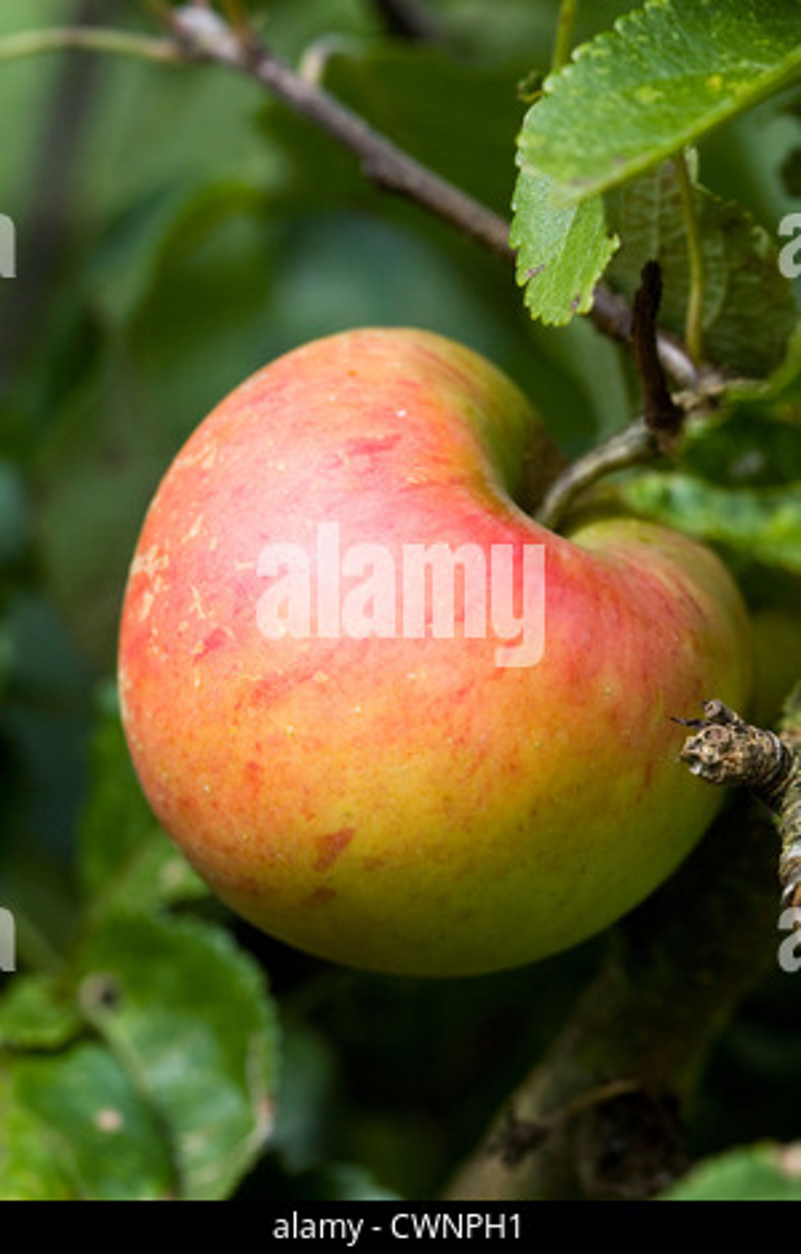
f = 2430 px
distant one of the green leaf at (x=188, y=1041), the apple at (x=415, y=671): green leaf
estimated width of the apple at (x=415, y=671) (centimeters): 7.4
